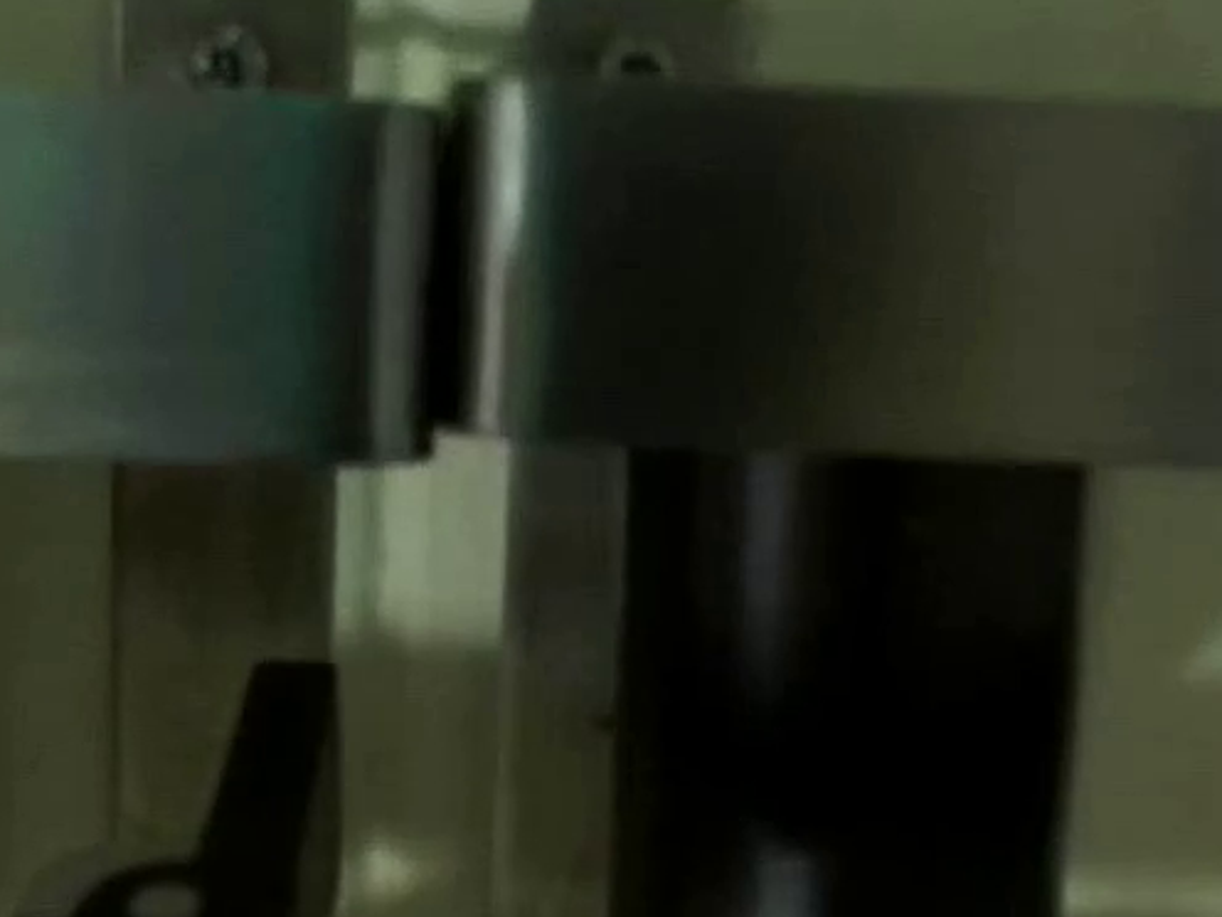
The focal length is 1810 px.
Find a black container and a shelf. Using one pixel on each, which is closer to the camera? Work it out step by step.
Black container: pixel (848, 822), depth ≈ 15.1 cm
Shelf: pixel (1104, 282), depth ≈ 12.7 cm
Comparison: 12.7 < 15.1
Answer: shelf
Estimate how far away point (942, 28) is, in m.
0.207
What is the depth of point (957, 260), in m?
0.126
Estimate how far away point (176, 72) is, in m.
0.199
